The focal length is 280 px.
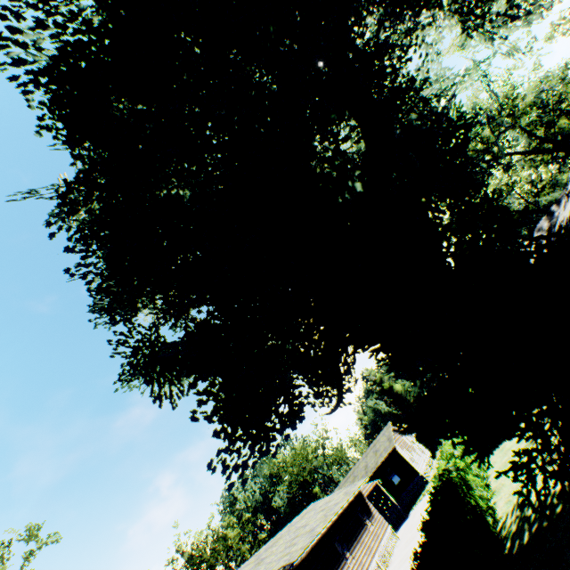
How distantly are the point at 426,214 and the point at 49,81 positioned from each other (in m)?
14.0

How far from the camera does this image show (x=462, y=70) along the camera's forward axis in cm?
1684

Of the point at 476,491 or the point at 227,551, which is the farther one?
the point at 227,551

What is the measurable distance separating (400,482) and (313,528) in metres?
18.0

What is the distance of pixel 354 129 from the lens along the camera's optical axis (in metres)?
9.73

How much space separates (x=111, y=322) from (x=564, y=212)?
2844 centimetres

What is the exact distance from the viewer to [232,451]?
1342cm

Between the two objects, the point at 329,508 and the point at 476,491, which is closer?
the point at 476,491

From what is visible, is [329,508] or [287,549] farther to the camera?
[329,508]

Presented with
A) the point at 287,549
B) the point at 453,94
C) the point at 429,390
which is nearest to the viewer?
the point at 429,390

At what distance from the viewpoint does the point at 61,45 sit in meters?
10.2

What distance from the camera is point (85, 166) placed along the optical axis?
16.3 m

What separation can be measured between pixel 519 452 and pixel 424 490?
93.3 ft

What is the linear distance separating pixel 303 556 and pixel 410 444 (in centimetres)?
2563

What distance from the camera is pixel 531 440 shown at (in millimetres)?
14250

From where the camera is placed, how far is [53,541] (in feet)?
65.8

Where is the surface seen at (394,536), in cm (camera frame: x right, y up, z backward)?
(907, -2093, -2370)

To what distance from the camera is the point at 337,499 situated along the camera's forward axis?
23938 millimetres

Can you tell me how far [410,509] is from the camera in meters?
28.7

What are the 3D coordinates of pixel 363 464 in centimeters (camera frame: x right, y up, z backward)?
(1005, -2289, -3634)

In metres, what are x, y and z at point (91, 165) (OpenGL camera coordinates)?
(-7.95, 4.92, -11.70)

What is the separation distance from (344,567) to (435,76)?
3105cm

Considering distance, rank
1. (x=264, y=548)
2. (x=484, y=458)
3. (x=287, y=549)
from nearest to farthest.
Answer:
(x=287, y=549), (x=484, y=458), (x=264, y=548)
